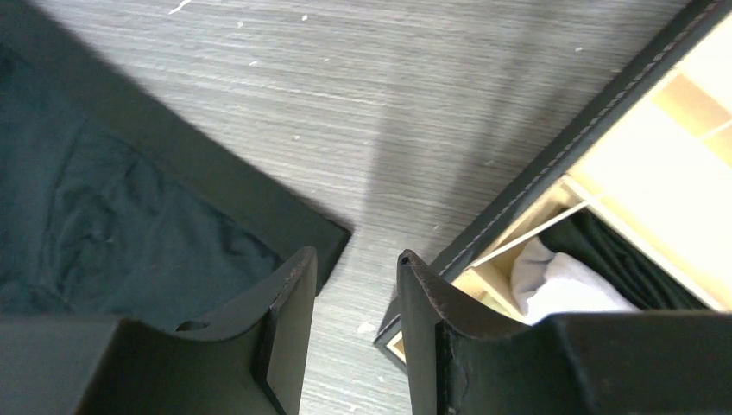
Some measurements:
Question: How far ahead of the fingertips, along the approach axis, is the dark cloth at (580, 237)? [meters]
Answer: 0.024 meters

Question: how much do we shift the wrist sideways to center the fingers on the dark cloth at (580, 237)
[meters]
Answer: 0.110 meters right

